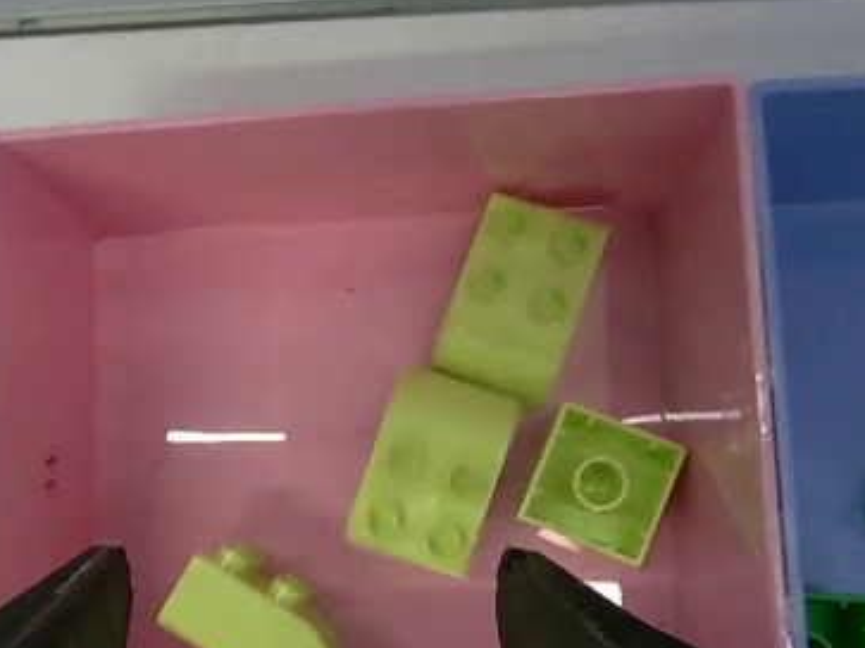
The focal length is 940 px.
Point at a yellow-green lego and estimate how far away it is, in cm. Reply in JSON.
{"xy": [532, 268], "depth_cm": 23.9}
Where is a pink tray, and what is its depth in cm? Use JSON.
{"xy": [203, 298], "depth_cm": 26.8}
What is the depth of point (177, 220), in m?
0.262
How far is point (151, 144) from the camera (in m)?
0.212
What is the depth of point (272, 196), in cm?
24.6
